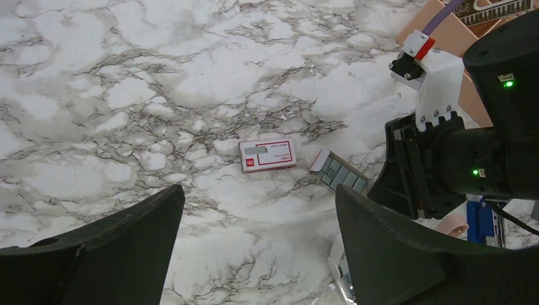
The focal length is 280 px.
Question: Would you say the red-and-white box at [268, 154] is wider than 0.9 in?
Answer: yes

